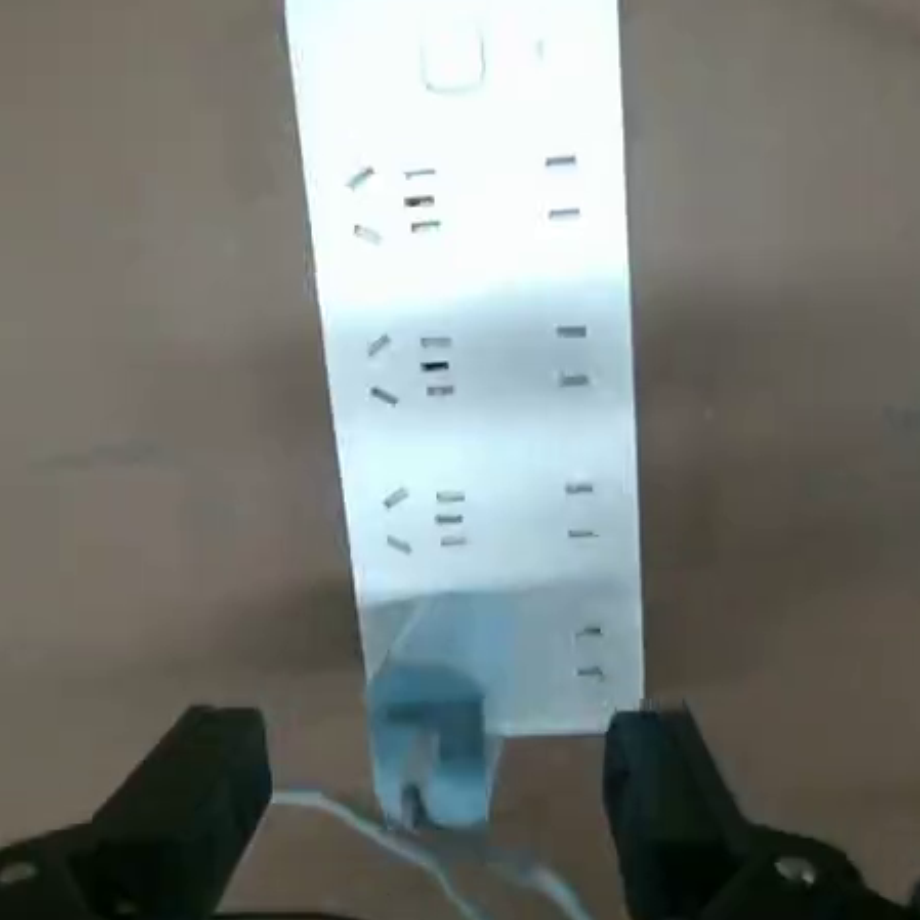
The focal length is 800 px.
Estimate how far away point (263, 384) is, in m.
0.233
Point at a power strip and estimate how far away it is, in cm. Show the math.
Position in the image: (460, 99)
Opposite edges: (326, 360), (631, 346)
Span in pixels = √((631 − 326)² + (360 − 346)²) = 305 px
True span ≈ 8.0 cm
Depth = focal length × true span / span in pixels = 800 × 8.0 / 305 = 21.0 cm
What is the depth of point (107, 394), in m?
0.236
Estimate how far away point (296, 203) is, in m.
0.220
